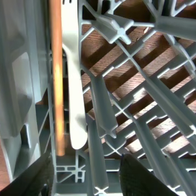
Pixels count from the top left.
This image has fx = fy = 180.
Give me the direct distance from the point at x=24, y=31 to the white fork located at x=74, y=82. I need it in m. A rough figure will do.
about 0.07 m
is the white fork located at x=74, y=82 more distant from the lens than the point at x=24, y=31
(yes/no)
yes
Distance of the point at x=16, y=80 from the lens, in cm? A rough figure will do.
about 9 cm
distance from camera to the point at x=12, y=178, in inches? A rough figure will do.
about 4 in
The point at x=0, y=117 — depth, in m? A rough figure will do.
about 0.08 m
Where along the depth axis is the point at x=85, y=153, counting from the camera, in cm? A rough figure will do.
about 22 cm
